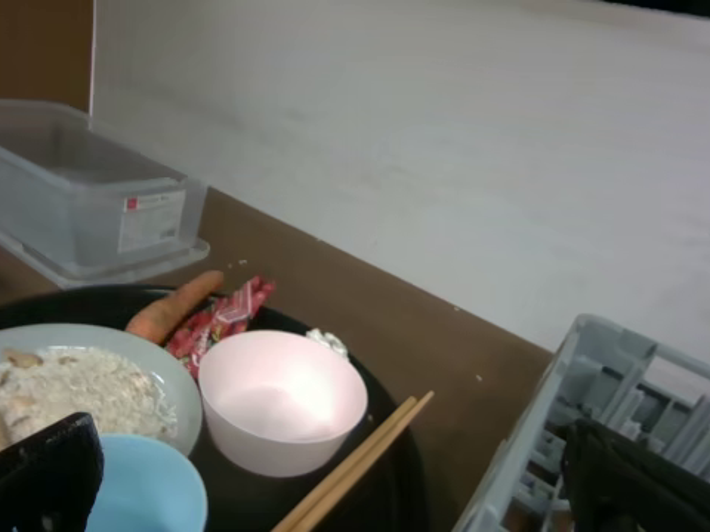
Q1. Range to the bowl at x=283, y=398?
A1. Around 387 millimetres.

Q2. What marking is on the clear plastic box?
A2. A white label with a small red mark

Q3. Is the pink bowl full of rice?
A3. No, it's empty.

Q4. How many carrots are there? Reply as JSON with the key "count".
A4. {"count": 1}

